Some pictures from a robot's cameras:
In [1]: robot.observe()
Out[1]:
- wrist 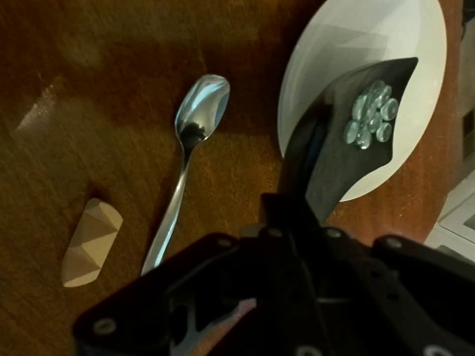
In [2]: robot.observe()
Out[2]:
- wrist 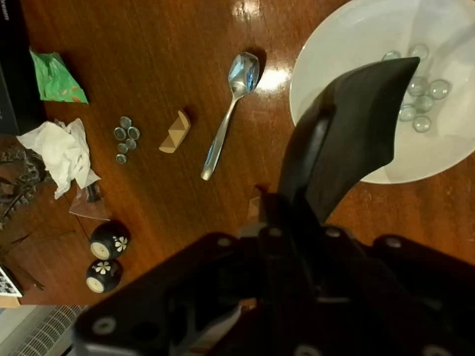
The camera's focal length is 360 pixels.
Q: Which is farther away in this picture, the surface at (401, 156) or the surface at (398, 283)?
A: the surface at (401, 156)
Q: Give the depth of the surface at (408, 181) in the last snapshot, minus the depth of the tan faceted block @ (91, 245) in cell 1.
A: 21.4 centimetres
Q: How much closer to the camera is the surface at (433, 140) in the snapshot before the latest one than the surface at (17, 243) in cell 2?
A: 31.6 centimetres
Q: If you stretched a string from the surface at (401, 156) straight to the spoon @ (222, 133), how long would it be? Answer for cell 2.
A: around 23.2 centimetres
